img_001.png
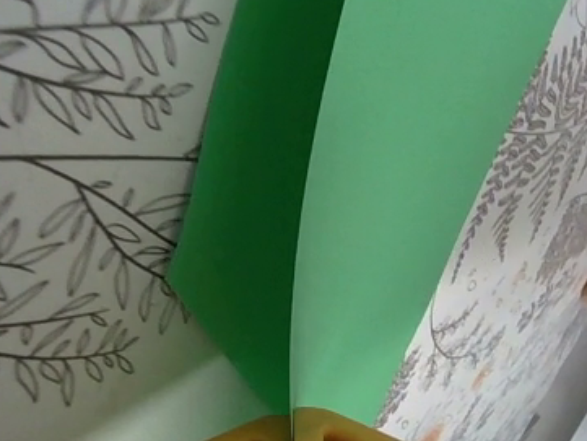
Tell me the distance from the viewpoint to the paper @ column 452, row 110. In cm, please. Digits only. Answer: 12.2
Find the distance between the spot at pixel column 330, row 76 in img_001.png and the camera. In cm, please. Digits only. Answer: 8.4
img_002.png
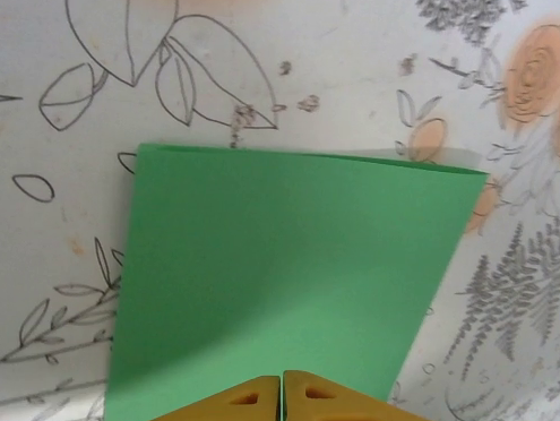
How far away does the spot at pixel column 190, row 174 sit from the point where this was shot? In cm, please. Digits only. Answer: 7.8
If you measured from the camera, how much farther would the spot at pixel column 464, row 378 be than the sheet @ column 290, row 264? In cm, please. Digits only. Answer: 9.3
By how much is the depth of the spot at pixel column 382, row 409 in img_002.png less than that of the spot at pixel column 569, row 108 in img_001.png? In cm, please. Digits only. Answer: 12.7
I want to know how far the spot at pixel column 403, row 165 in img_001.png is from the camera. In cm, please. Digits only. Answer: 11.5
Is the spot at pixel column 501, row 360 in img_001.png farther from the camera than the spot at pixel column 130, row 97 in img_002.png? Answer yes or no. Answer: yes
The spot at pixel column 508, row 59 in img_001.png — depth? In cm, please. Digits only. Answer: 13.4
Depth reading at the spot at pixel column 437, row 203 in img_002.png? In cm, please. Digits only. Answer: 12.1
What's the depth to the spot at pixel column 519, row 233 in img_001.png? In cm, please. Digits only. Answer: 22.6
